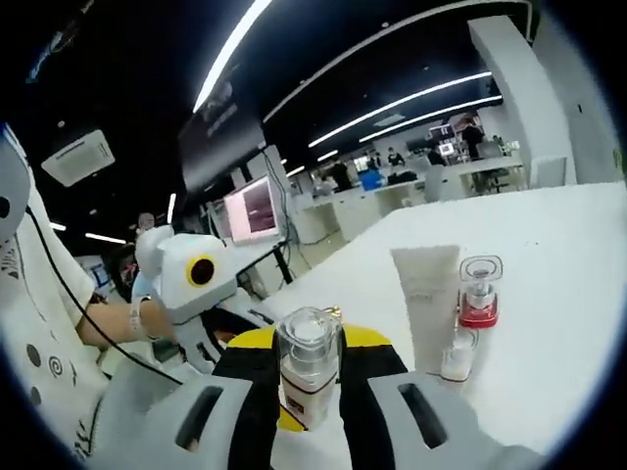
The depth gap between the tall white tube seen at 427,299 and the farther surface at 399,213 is 89.8 centimetres.
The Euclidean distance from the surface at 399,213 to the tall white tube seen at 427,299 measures 99.0 centimetres.
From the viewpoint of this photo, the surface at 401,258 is 16.4 centimetres away.
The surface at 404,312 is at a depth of 33.9 centimetres.
